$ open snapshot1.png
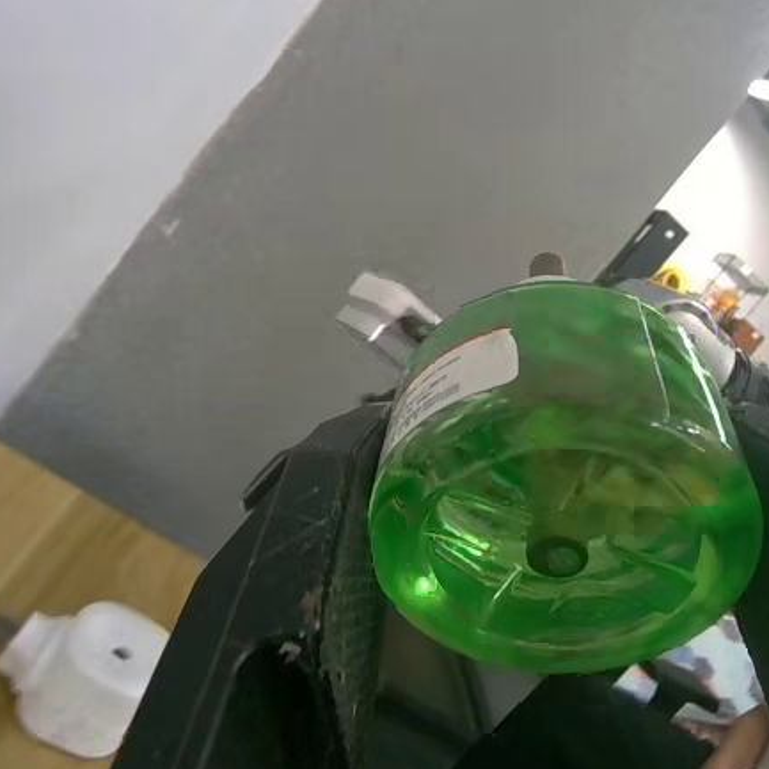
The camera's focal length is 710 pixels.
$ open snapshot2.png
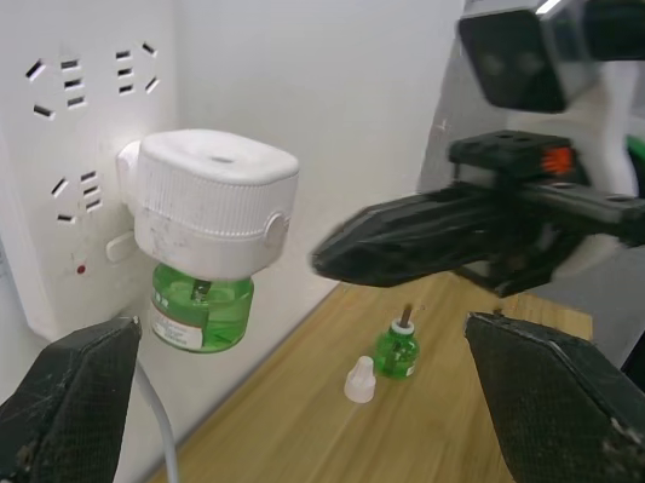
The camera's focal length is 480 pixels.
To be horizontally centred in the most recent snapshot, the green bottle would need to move right.
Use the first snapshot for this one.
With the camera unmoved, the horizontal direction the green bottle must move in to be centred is left.
